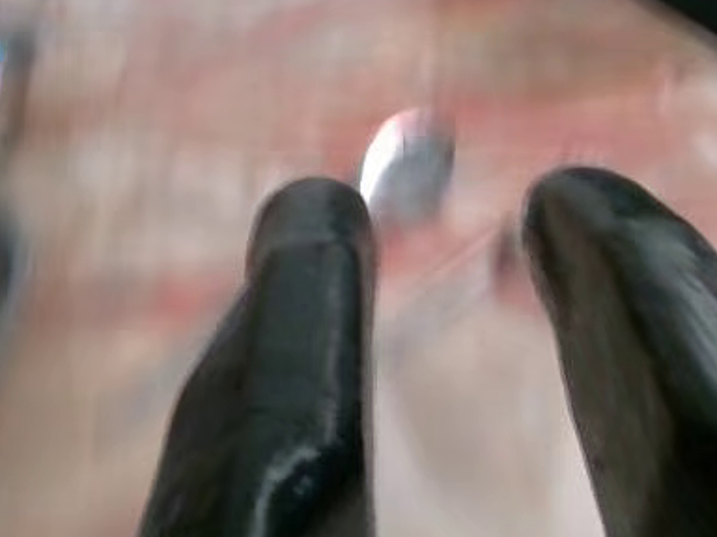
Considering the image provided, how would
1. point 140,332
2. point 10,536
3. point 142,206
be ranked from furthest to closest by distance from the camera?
point 142,206 → point 140,332 → point 10,536

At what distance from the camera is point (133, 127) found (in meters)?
0.376

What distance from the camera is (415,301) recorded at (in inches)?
9.32

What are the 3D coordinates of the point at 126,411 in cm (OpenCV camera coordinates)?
(-6.2, 3.8, 20.1)

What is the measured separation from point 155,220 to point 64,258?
3.8 centimetres

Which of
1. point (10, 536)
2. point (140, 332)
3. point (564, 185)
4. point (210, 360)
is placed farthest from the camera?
point (140, 332)

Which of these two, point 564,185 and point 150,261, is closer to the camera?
point 564,185

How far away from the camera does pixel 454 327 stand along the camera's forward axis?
8.83 inches

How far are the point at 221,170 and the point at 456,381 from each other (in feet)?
0.554

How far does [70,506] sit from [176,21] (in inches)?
18.19

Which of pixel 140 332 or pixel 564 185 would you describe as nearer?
pixel 564 185

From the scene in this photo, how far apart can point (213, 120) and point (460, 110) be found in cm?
12.6

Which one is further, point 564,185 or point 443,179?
point 443,179

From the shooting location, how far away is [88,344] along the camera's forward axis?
8.94 inches

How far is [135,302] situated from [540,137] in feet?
0.644

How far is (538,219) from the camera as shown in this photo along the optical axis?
99 millimetres

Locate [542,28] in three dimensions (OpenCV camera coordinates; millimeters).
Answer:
(123, -160, 492)

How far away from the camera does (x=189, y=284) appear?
25.3 cm

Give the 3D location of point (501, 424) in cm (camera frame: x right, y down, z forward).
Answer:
(3.6, 3.9, 18.9)

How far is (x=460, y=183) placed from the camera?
30.5 centimetres

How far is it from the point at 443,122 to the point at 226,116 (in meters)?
0.111

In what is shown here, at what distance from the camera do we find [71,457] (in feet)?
0.616

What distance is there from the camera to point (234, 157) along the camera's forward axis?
339mm
